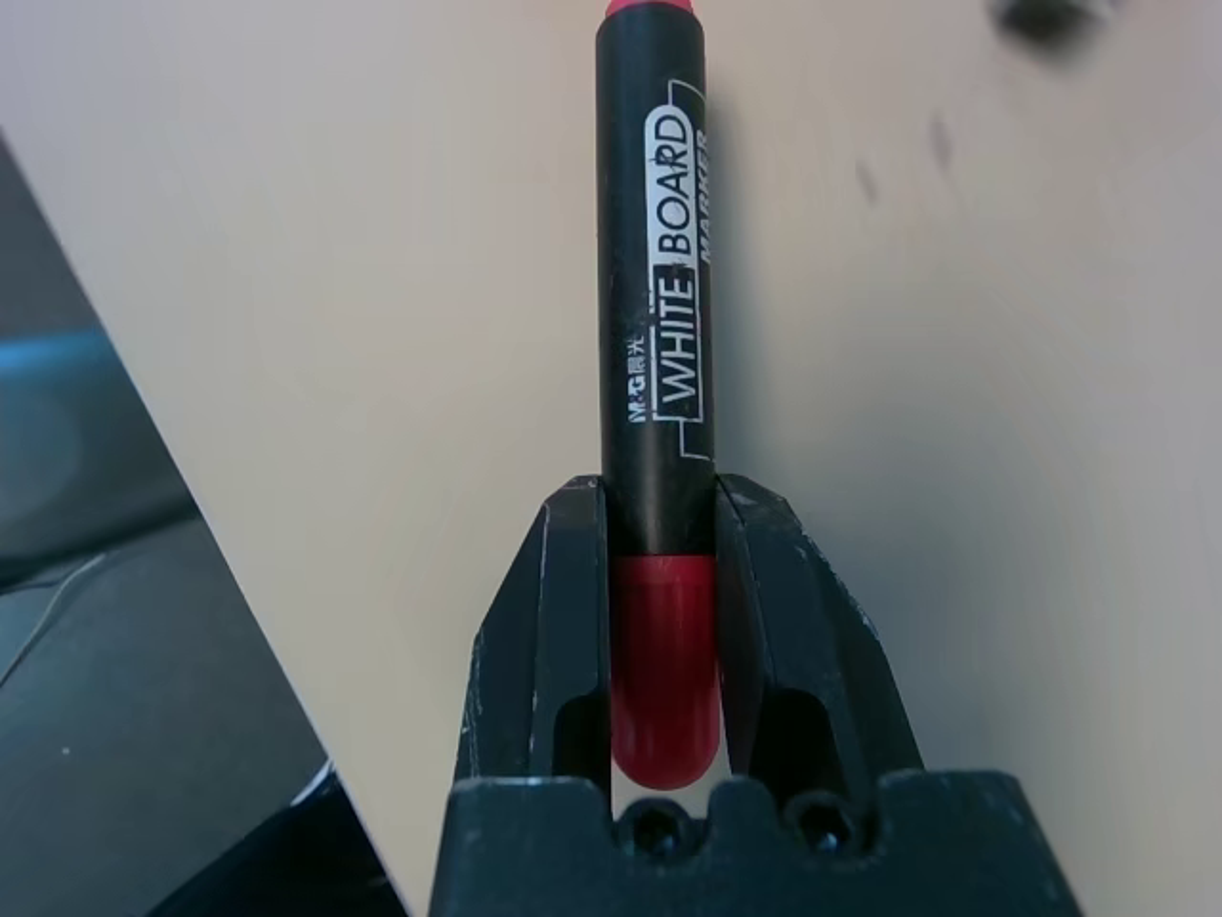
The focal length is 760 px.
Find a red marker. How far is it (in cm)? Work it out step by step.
Location: (655, 354)
Endpoints: (602, 395), (711, 392)
Size in pixels = √((711 − 602)² + (395 − 392)²) = 109 px
Actual size ≈ 1.8 cm
Distance from the camera = focal length × actual size ÷ size in pixels = 760 × 1.8 ÷ 109 = 12.6 cm
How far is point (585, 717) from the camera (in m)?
0.082
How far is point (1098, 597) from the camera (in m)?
0.150
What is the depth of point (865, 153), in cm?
14.9
